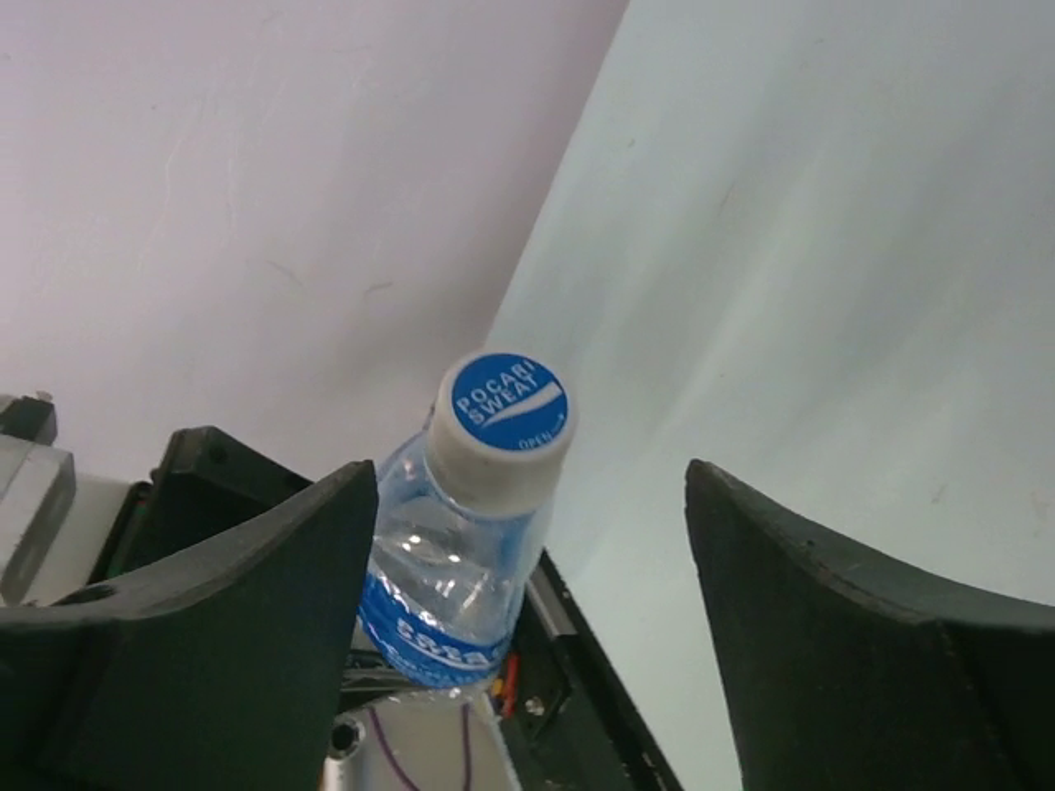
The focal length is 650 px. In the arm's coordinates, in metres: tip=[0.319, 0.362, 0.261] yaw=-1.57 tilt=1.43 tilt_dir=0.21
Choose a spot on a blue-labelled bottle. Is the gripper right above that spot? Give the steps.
Blue-labelled bottle: at (464, 490)
Spot straight below the gripper: (529, 472)
Offset right in the image ≈ -0.001 m
Offset up in the image ≈ -0.007 m
Image right, in the arm's axes = (cos(yaw), sin(yaw)) = (cos(-1.57), sin(-1.57)) = (0.001, -1.000)
Image up, in the arm's axes = (-sin(yaw), cos(yaw)) = (1.000, 0.001)
Move = offset right * image right + offset up * image up = -0.001 * (0.001, -1.000) + (-0.007) * (1.000, 0.001) = (-0.007, 0.001) m
New position = tip + move = (0.319, 0.362) + (-0.007, 0.001) = (0.312, 0.363) m
Distance to move = sqrt((-0.007)^2 + 0.001^2) = 0.007 m
Lined up (within 0.02 m)? 0.007 < 0.02, so yes
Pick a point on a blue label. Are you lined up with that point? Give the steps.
Blue label: at (511, 402)
Spot straight below the gripper: (529, 472)
Offset right in the image ≈ 0.014 m, after correcting for the viewing angle (in raw pixels, the point is left of the landing spot)
Offset up in the image ≈ 0.009 m
Image right, in the arm's axes = (cos(yaw), sin(yaw)) = (cos(-1.57), sin(-1.57)) = (0.001, -1.000)
Image up, in the arm's axes = (-sin(yaw), cos(yaw)) = (1.000, 0.001)
Move = offset right * image right + offset up * image up = 0.014 * (0.001, -1.000) + 0.009 * (1.000, 0.001) = (0.009, -0.014) m
New position = tip + move = (0.319, 0.362) + (0.009, -0.014) = (0.328, 0.348) m
Distance to move = sqrt(0.009^2 + (-0.014)^2) = 0.017 m
Lined up (within 0.02 m)? 0.017 < 0.02, so yes
